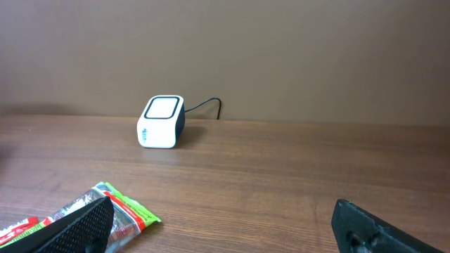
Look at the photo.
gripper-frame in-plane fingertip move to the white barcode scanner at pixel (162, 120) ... left 13.6 cm / down 12.6 cm
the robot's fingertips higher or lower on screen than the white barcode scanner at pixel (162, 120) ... lower
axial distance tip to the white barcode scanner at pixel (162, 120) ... 38.8 cm
